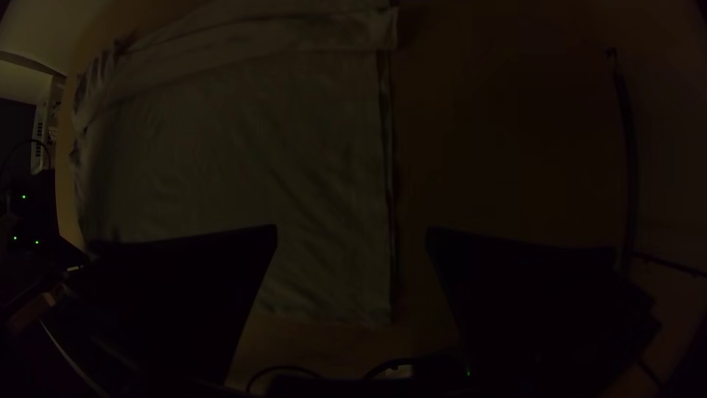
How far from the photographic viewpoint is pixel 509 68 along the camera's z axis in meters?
0.191

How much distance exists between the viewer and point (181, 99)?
0.772 ft

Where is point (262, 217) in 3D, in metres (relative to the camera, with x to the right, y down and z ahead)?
(-0.082, 0.045, 0.219)

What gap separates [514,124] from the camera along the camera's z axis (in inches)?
7.50

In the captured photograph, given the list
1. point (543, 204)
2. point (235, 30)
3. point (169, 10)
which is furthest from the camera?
point (169, 10)

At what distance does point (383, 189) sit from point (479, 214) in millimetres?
86

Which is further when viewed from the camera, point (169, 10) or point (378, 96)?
point (169, 10)

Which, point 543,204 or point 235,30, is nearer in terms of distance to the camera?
point 543,204

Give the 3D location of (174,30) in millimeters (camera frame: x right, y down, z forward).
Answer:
(-233, -180, 233)

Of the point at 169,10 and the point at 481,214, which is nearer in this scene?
the point at 481,214

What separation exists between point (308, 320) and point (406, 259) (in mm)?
115

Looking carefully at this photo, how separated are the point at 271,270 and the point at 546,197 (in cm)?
26.9

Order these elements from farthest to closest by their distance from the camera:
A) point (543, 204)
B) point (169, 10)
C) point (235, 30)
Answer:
point (169, 10) > point (235, 30) > point (543, 204)

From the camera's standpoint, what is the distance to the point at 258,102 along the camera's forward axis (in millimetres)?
221

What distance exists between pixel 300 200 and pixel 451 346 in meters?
0.207

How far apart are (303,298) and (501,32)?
324 mm

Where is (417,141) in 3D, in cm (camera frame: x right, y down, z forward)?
(5.4, -2.2, 20.3)

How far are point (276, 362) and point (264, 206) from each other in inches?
7.37

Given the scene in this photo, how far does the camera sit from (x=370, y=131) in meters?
0.208

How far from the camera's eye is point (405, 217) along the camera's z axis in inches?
7.97

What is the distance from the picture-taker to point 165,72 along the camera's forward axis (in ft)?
0.766

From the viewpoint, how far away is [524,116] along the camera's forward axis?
0.620ft

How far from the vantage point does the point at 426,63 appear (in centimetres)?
20.3
